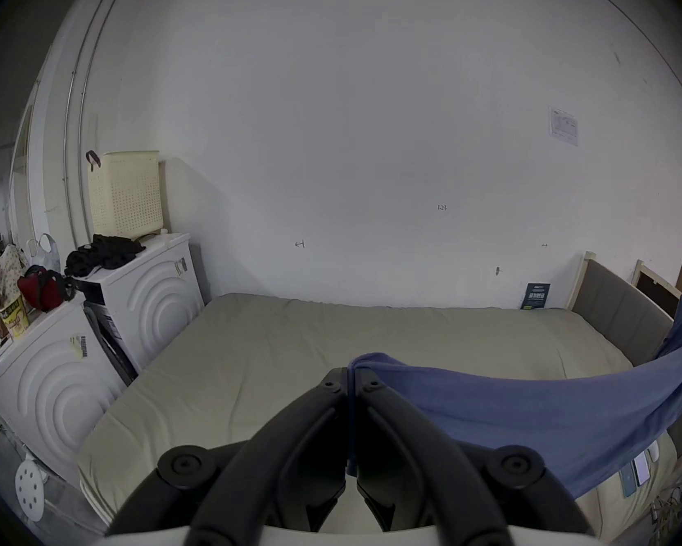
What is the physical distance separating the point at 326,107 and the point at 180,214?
0.999 m

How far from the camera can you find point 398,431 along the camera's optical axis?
0.200 feet

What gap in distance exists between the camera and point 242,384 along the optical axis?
0.635 metres

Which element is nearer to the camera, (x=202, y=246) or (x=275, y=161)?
(x=275, y=161)

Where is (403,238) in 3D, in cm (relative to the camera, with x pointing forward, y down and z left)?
(100.8, -15.5, -27.7)

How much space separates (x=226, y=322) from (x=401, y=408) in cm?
101.6

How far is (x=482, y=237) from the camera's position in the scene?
944 millimetres

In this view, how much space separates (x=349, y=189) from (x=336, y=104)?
387mm

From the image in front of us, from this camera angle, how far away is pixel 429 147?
2.742 feet

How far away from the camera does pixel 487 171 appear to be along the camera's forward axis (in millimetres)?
827

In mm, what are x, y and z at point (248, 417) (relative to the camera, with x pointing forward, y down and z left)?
(532, 397, 256)

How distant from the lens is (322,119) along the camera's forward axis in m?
0.854

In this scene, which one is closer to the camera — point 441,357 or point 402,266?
point 441,357

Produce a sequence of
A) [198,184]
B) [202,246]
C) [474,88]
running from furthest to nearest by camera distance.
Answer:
1. [202,246]
2. [198,184]
3. [474,88]

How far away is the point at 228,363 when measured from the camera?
2.335 feet

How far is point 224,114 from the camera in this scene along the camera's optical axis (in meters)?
0.881

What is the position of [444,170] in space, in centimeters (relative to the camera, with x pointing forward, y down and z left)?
(86.3, -43.6, -43.7)

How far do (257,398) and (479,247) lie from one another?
108.5 centimetres

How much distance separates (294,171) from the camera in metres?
0.962

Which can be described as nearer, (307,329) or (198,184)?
(307,329)

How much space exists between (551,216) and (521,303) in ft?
1.662

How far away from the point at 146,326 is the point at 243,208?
72.4 centimetres

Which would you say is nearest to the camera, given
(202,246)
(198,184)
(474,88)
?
(474,88)
